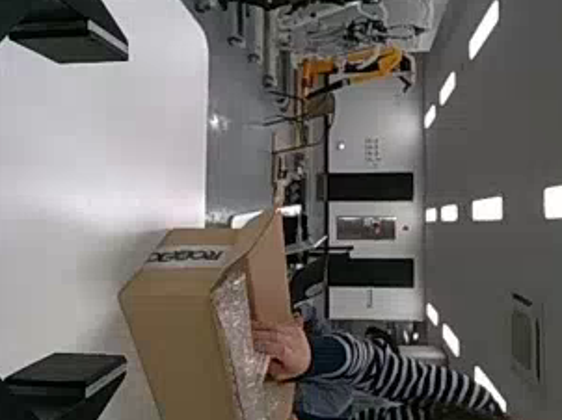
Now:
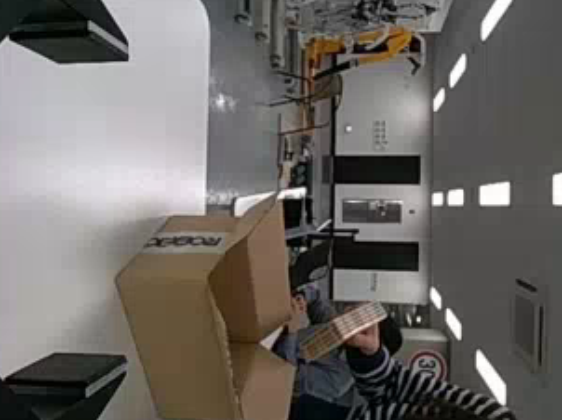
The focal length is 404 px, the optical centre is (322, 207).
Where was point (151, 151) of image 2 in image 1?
[153, 169]
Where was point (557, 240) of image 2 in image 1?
[550, 253]
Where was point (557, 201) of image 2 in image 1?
[549, 215]
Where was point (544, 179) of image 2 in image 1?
[535, 193]
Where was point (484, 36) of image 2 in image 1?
[472, 54]
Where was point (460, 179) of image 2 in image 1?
[453, 194]
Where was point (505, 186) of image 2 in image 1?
[497, 201]
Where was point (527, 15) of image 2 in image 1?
[513, 35]
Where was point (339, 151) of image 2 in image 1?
[332, 169]
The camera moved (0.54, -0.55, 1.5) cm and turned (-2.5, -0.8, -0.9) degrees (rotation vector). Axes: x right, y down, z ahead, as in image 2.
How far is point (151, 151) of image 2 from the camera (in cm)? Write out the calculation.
In image 1: (153, 169)
Lens distortion: small
Without the rotation = (153, 169) rotated by (2.5, 0.8, 0.9) degrees = (159, 149)
Parallax in x = 159 - 151 = 8 px, too small to triangulate
Estimated depth: about 51.3 cm
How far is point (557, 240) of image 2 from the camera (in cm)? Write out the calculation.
In image 1: (550, 253)
Lens distortion: small
Without the rotation = (550, 253) rotated by (2.5, 0.8, 0.9) degrees = (556, 239)
Parallax in x = 556 - 557 = -1 px, too small to triangulate
Estimated depth: about 349.0 cm
